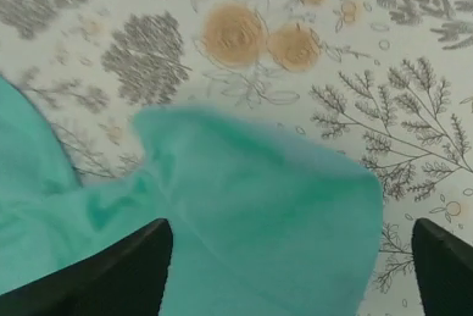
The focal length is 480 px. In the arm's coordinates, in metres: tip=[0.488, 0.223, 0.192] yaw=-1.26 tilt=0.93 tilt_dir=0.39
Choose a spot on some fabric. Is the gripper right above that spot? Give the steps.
Fabric: pixel (274, 216)
Going straight down, the gripper lands at: (321, 211)
Gap right in the picture ~ -0.029 m
Gap up in the picture ~ -0.003 m
Picture right, in the arm's axes = (cos(yaw), sin(yaw)) = (cos(-1.26), sin(-1.26)) = (0.306, -0.952)
Picture up, in the arm's axes = (-sin(yaw), cos(yaw)) = (0.952, 0.306)
Move = gap right * picture right + gap up * picture up = -0.029 * (0.306, -0.952) + (-0.003) * (0.952, 0.306) = (-0.012, 0.027) m
Goal = tip + move = (0.488, 0.223) + (-0.012, 0.027) = (0.476, 0.250) m
Length of the move = sqrt((-0.012)**2 + 0.027**2) = 0.030 m
Lined up (within 0.02 m)? 0.030 >= 0.02, so no
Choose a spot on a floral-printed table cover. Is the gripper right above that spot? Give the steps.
Floral-printed table cover: pixel (469, 28)
Going straight down, the gripper lands at: (321, 211)
Gap right in the picture ~ 0.093 m
Gap up in the picture ~ 0.113 m
Picture right, in the arm's axes = (cos(yaw), sin(yaw)) = (cos(-1.26), sin(-1.26)) = (0.306, -0.952)
Picture up, in the arm's axes = (-sin(yaw), cos(yaw)) = (0.952, 0.306)
Move = gap right * picture right + gap up * picture up = 0.093 * (0.306, -0.952) + 0.113 * (0.952, 0.306) = (0.136, -0.054) m
Goal = tip + move = (0.488, 0.223) + (0.136, -0.054) = (0.624, 0.169) m
Length of the move = sqrt(0.136**2 + (-0.054)**2) = 0.146 m
Lined up (within 0.02 m)? 0.146 >= 0.02, so no
